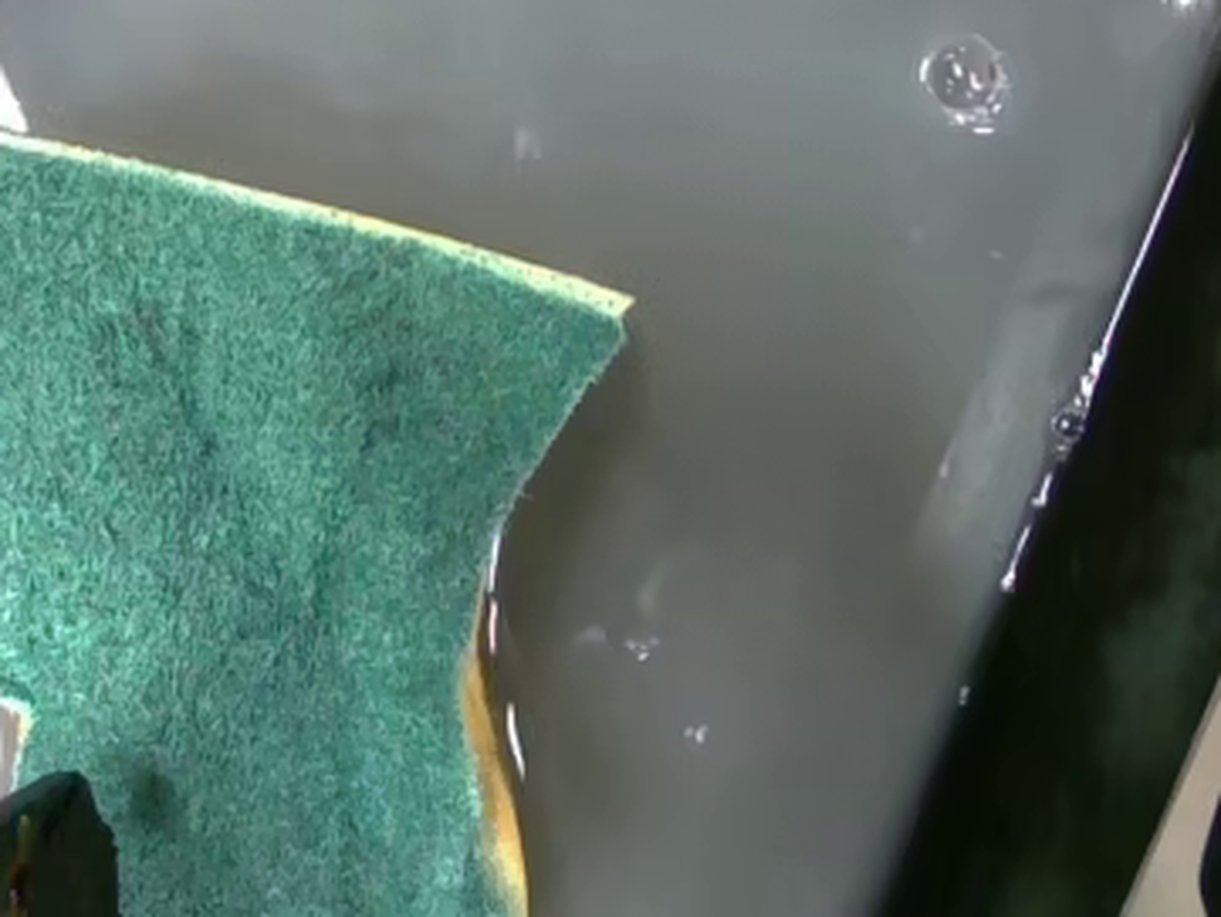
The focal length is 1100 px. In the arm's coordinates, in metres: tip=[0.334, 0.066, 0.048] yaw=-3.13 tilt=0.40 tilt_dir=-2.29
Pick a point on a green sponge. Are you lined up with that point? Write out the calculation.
Green sponge: pixel (221, 614)
Where the gripper would land: (536, 619)
Offset right in the picture ≈ -0.037 m
Offset up in the picture ≈ 0.015 m
Picture right, in the arm's axes = (cos(yaw), sin(yaw)) = (cos(-3.13), sin(-3.13)) = (-1.000, -0.012)
Picture up, in the arm's axes = (-sin(yaw), cos(yaw)) = (0.012, -1.000)
Move = offset right × picture right + offset up × picture up = -0.037 × (-1.000, -0.012) + 0.015 × (0.012, -1.000) = (0.037, -0.015) m
New position = tip + move = (0.334, 0.066) + (0.037, -0.015) = (0.371, 0.051) m
Length of the move = √(0.037² + (-0.015)²) = 0.040 m
Lined up (within 0.02 m)? 0.040 ≥ 0.02, so no
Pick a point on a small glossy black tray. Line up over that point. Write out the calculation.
Small glossy black tray: pixel (931, 343)
Where the gripper would land: (536, 619)
Offset right in the picture ≈ 0.058 m
Offset up in the picture ≈ 0.038 m
Picture right, in the arm's axes = (cos(yaw), sin(yaw)) = (cos(-3.13), sin(-3.13)) = (-1.000, -0.012)
Picture up, in the arm's axes = (-sin(yaw), cos(yaw)) = (0.012, -1.000)
Move = offset right × picture right + offset up × picture up = 0.058 × (-1.000, -0.012) + 0.038 × (0.012, -1.000) = (-0.058, -0.039) m
New position = tip + move = (0.334, 0.066) + (-0.058, -0.039) = (0.276, 0.027) m
Length of the move = √((-0.058)² + (-0.039)²) = 0.070 m
Lined up before moving (within 0.02 m)? 0.070 ≥ 0.02, so no
